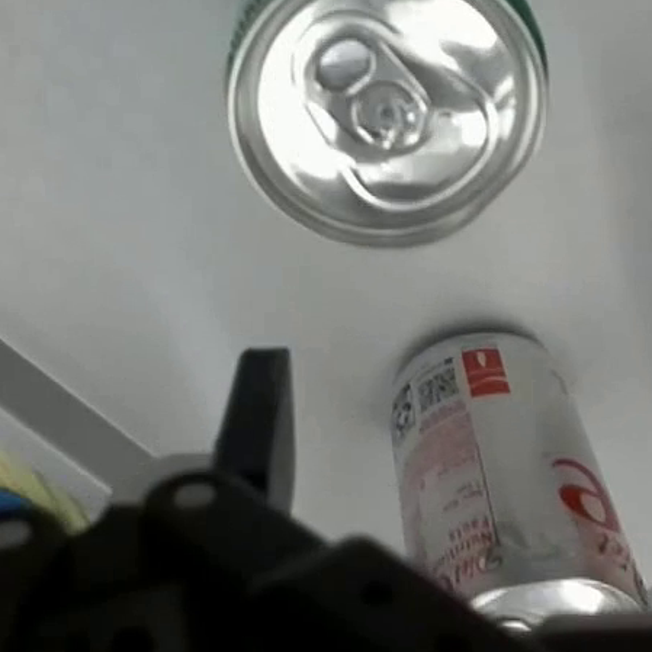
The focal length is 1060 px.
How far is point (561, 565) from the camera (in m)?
0.241
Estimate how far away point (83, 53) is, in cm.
27.7
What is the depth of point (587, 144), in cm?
29.8
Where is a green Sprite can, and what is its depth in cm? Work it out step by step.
Pixel: (385, 64)
Opposite edges: (246, 9), (543, 94)
Span in the image = sqrt((543 - 246)^2 + (94 - 9)^2) = 309 px
Real span ≈ 5.3 cm
Distance from the camera = focal length * real span / span in the image = 1060 * 5.3 / 309 = 18.2 cm
